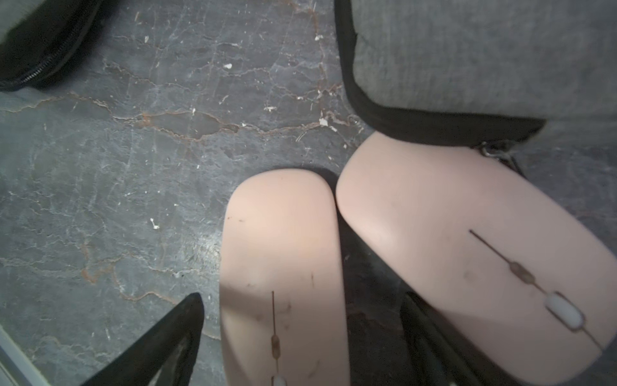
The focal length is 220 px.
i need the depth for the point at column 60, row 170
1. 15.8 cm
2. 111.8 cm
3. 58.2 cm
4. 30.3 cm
1. 15.8 cm

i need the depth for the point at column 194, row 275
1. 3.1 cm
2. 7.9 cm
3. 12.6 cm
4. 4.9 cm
3. 12.6 cm

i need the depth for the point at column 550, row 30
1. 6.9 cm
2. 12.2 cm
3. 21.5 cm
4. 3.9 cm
1. 6.9 cm

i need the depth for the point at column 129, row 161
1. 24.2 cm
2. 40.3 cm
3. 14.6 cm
3. 14.6 cm

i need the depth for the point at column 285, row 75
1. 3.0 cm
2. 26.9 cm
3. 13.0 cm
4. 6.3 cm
3. 13.0 cm

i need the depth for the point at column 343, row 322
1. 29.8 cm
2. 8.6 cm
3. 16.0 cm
2. 8.6 cm

